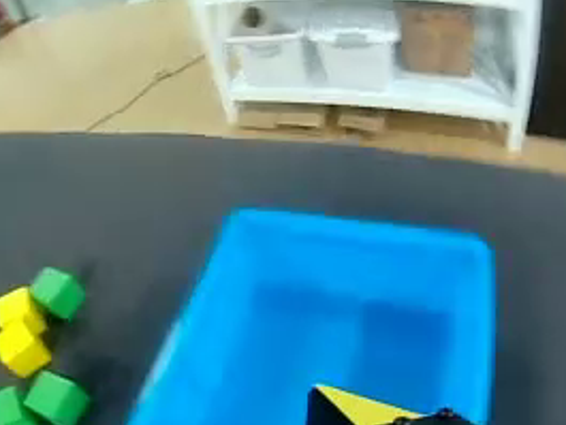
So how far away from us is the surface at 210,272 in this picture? ~27.0 cm
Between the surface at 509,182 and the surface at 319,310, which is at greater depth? the surface at 509,182
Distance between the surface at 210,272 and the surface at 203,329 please ~3.5 cm
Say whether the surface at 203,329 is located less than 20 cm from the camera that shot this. no
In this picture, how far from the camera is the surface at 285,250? ~30.4 cm
